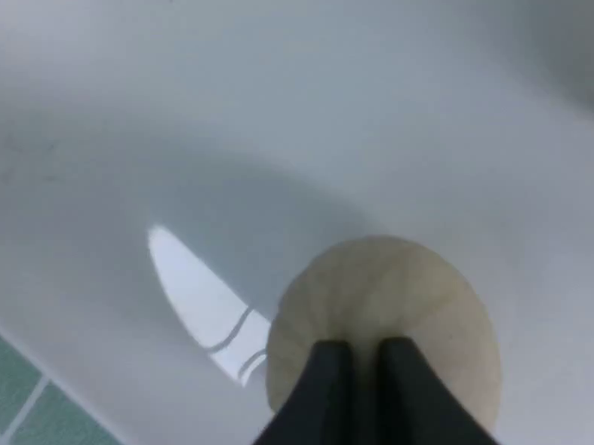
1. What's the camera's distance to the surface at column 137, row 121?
19.8 centimetres from the camera.
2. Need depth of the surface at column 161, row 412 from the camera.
I'd estimate 20.2 centimetres.
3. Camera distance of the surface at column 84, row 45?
Approximately 20.2 centimetres.
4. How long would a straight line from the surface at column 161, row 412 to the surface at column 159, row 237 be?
Around 5.1 centimetres.
